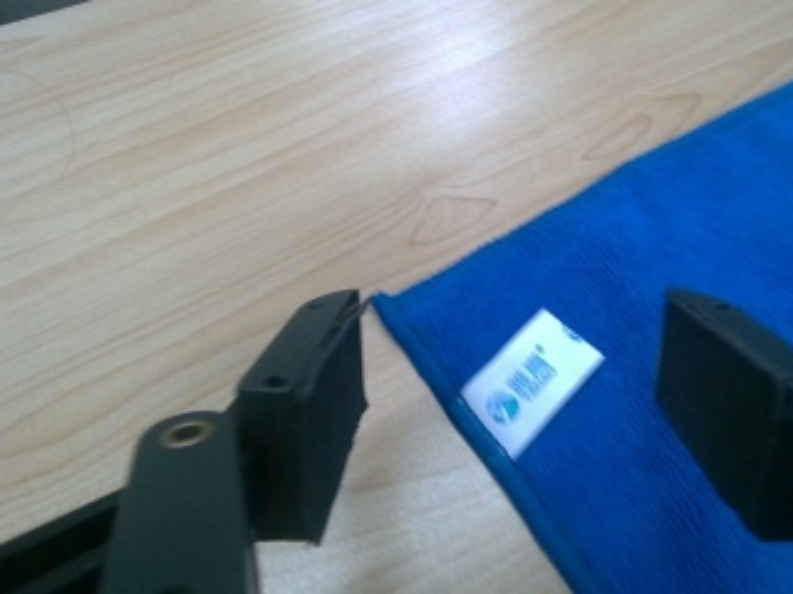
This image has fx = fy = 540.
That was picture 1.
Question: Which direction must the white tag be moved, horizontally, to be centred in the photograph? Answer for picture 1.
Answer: left

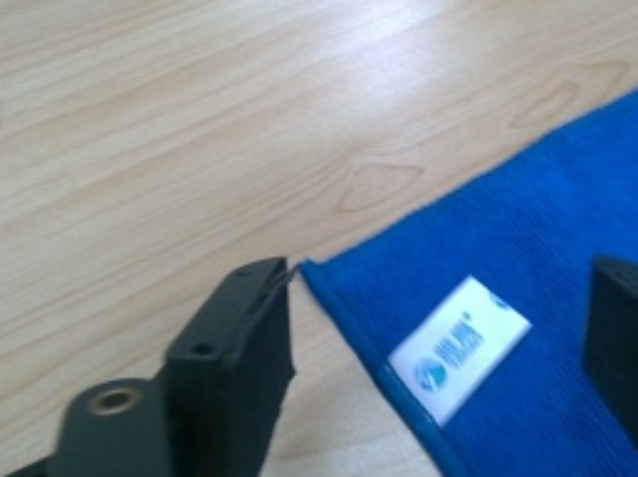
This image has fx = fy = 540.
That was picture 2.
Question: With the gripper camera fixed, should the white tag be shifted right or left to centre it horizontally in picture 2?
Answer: left

